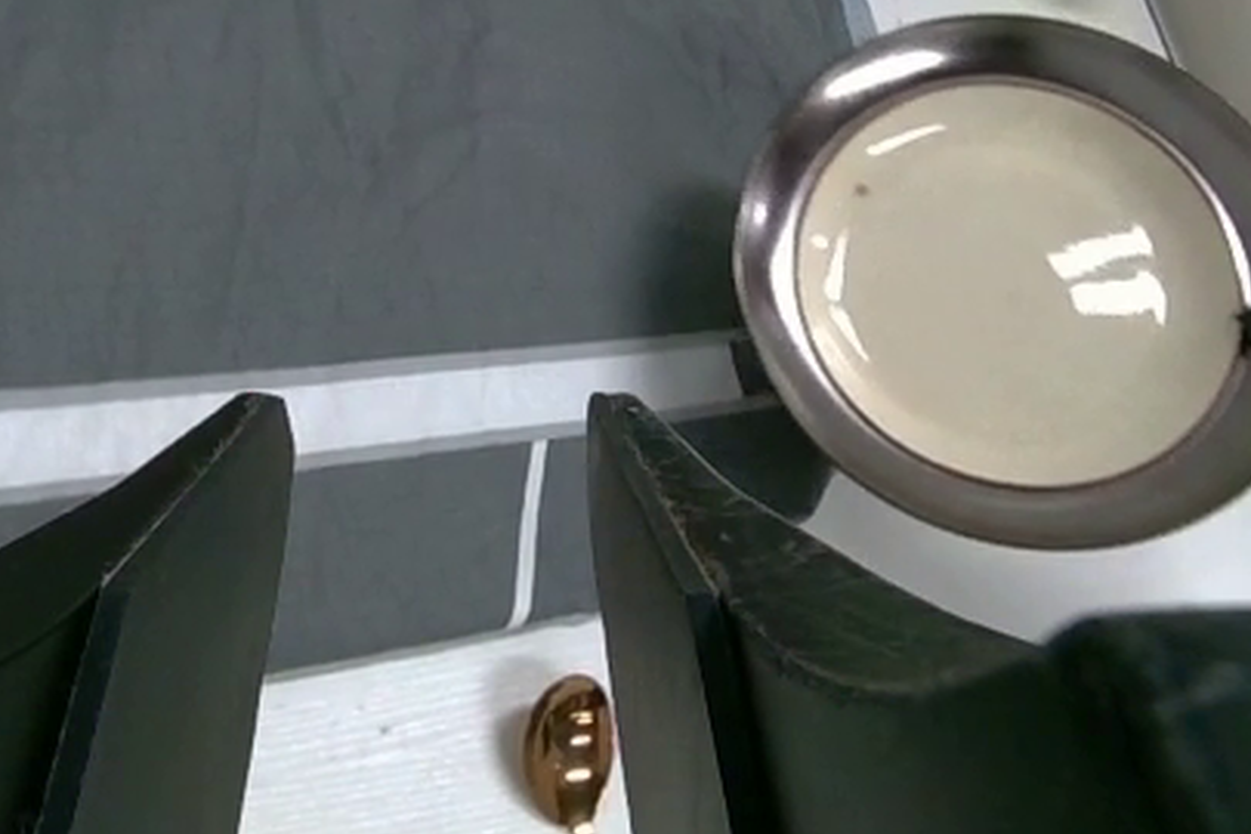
Please check if the plate's width goes beyond 0.11 metres. Write 1 for yes and 0 for no. Answer: 1
